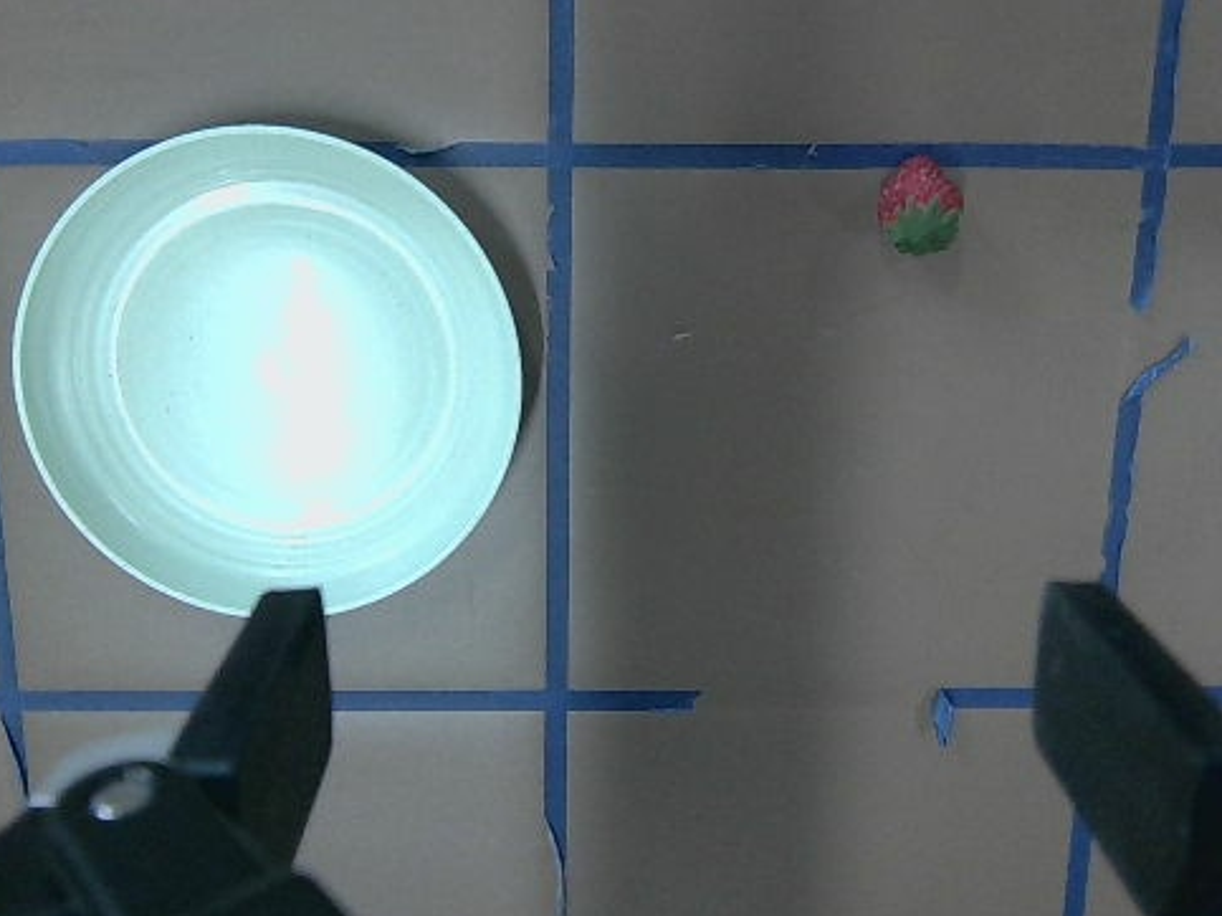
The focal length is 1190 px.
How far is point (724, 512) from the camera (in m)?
0.495
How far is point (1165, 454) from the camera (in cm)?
49.4
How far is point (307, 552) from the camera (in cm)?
48.4
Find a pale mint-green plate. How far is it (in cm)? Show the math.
Position in the image: (266, 375)
Endpoints: (17, 380), (517, 357)
Apparent size = √((517 - 17)² + (380 - 357)²) = 501 px
Actual size ≈ 19.3 cm
Depth = focal length × actual size / apparent size = 1190 × 19.3 / 501 = 45.8 cm
